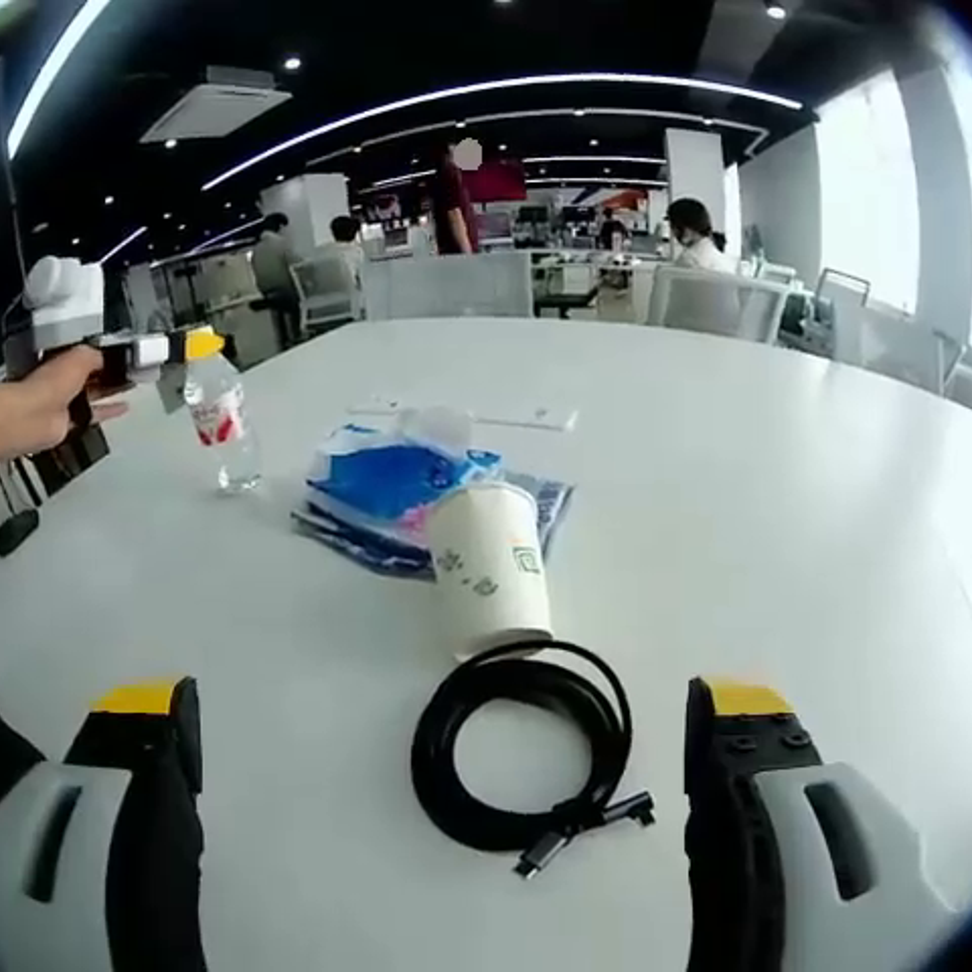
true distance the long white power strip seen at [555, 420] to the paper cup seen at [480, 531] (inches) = 12
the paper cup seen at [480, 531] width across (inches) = 2
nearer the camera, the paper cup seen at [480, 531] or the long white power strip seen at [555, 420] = paper cup
